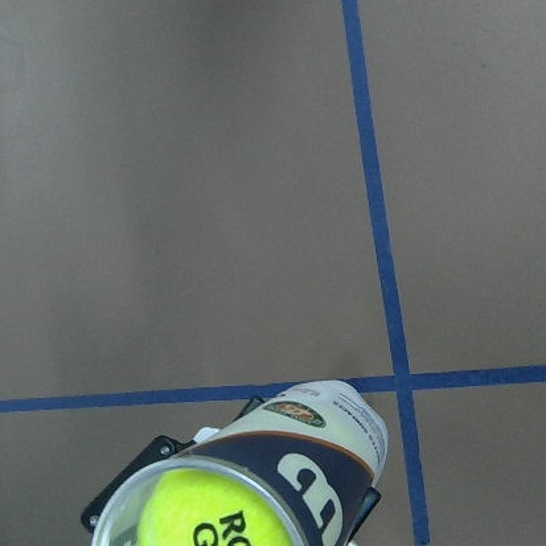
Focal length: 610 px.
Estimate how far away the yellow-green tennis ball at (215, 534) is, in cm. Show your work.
Real size ~ 4.7 cm
Edges: (138, 534), (287, 534)
Size in pixels = 287 - 138 = 149 px
Depth = focal length * real size / size in pixels = 610 * 4.7 / 149 = 19.2 cm
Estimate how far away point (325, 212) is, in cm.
40.5
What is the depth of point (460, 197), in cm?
37.4
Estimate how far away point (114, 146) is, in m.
0.466
